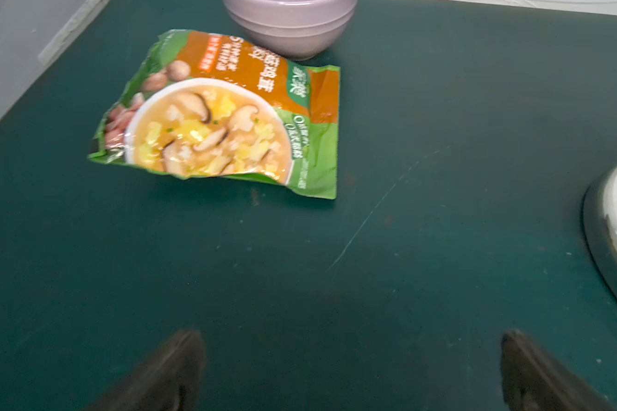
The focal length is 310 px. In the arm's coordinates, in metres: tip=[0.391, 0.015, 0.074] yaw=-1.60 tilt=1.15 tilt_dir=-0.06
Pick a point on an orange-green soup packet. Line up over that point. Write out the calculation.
Orange-green soup packet: pixel (223, 116)
Spot straight below the gripper: (341, 382)
Gap right in the image ≈ -0.080 m
Gap up in the image ≈ 0.131 m
Image right, in the arm's axes = (cos(yaw), sin(yaw)) = (cos(-1.60), sin(-1.60)) = (-0.029, -1.000)
Image up, in the arm's axes = (-sin(yaw), cos(yaw)) = (1.000, -0.029)
Move = gap right * image right + gap up * image up = -0.080 * (-0.029, -1.000) + 0.131 * (1.000, -0.029) = (0.133, 0.076) m
New position = tip + move = (0.391, 0.015) + (0.133, 0.076) = (0.524, 0.091) m
Length of the move = sqrt(0.133^2 + 0.076^2) = 0.153 m
Lined up to begin with (within 0.02 m)? 0.153 >= 0.02, so no
